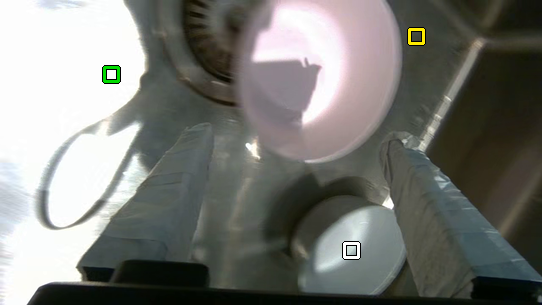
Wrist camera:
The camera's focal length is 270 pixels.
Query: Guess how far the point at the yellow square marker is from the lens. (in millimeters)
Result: Around 258 mm.
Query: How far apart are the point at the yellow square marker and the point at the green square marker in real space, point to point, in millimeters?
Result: Around 262 mm.
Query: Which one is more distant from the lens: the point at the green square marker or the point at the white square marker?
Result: The point at the white square marker.
